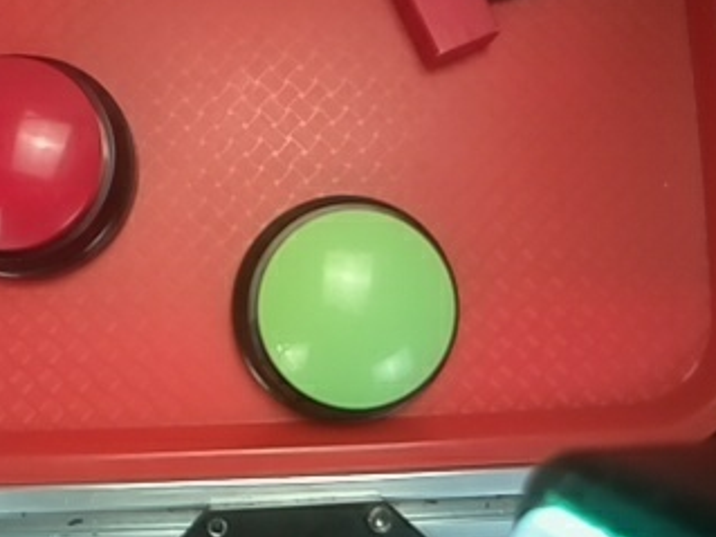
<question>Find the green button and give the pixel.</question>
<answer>column 353, row 304</answer>
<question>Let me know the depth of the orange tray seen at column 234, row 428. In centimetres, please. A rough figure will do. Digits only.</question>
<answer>29</answer>
